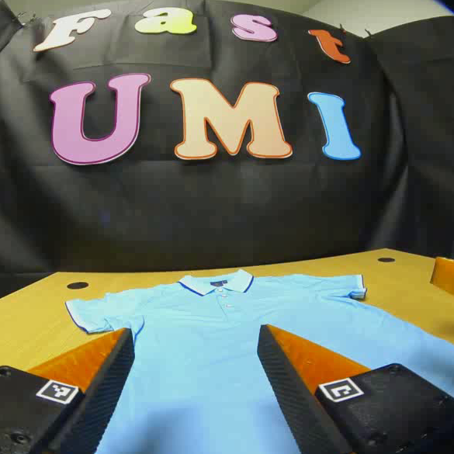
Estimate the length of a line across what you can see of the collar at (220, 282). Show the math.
Physical size ≈ 13.9 cm
Edges: (183, 286), (252, 279)
Size in pixels = √((252 − 183)² + (286 − 279)²) = 69 px
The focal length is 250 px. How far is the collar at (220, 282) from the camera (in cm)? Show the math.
Depth = focal length × physical size / size in pixels = 250 × 13.9 / 69 = 50.4 cm
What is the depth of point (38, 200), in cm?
60.9
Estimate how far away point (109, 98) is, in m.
0.600
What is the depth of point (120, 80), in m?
0.596
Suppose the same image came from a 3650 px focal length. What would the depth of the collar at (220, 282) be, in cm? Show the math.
Depth = focal length × physical size / size in pixels = 3650 × 13.9 / 69 = 735.3 cm
